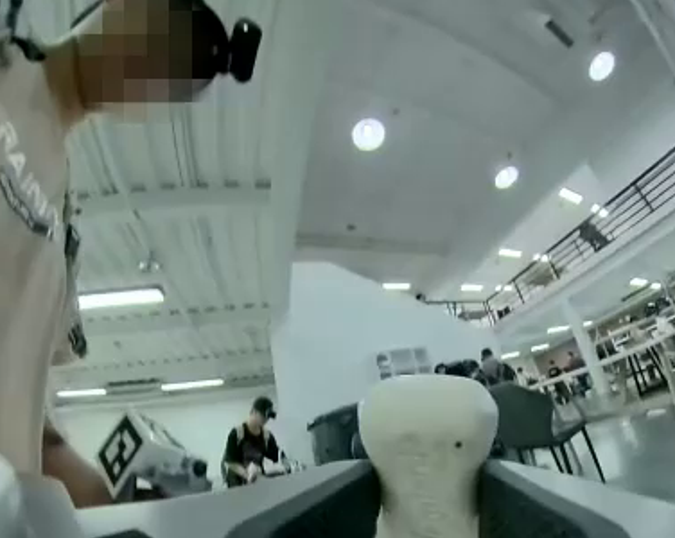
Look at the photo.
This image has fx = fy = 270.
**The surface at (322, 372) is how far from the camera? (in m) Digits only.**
3.3

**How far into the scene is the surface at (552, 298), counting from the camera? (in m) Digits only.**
4.7

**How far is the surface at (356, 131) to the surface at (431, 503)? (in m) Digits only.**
5.2

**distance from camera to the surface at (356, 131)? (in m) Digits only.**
4.7

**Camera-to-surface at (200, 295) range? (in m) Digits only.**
3.3

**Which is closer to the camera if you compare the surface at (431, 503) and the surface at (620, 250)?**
surface at (431, 503)

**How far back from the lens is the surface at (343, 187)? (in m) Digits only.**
6.2

